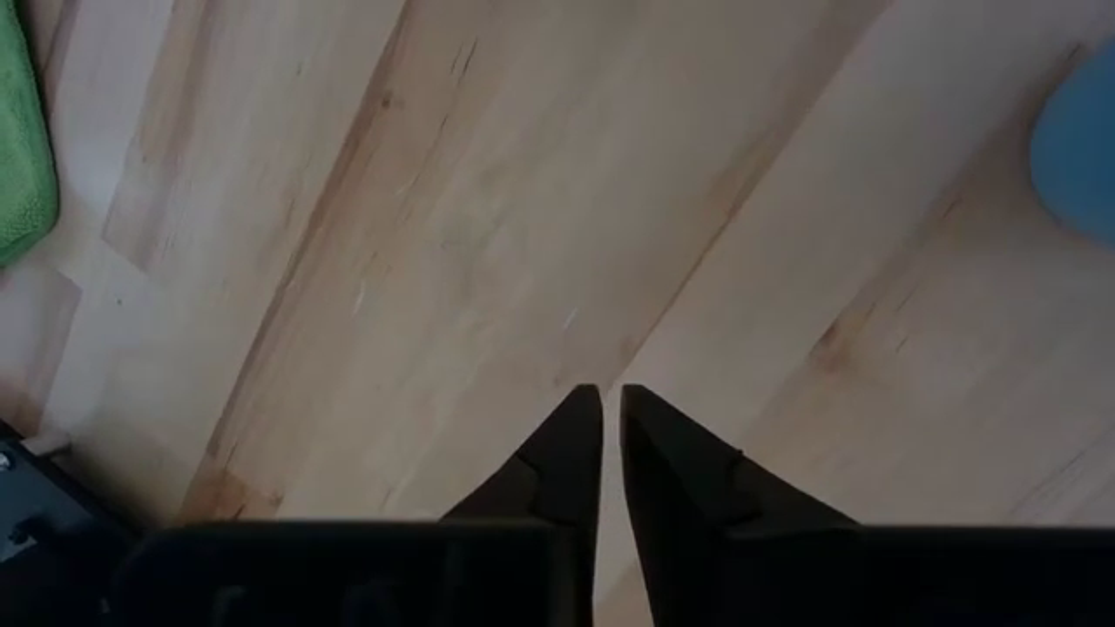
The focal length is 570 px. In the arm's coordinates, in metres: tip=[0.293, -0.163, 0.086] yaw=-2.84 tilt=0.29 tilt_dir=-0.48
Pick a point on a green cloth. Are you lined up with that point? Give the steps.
Green cloth: pixel (28, 183)
Spot straight below the gripper: (647, 335)
Offset right in the image: about -0.276 m
Offset up in the image: about 0.061 m
Image right, in the arm's axes = (cos(yaw), sin(yaw)) = (cos(-2.84), sin(-2.84)) = (-0.955, -0.297)
Image up, in the arm's axes = (-sin(yaw), cos(yaw)) = (0.297, -0.955)
Move = offset right * image right + offset up * image up = -0.276 * (-0.955, -0.297) + 0.061 * (0.297, -0.955) = (0.282, 0.024) m
New position = tip + move = (0.293, -0.163) + (0.282, 0.024) = (0.575, -0.139) m
Distance to move = sqrt(0.282^2 + 0.024^2) = 0.283 m
Lined up (within 0.02 m)? 0.283 >= 0.02, so no
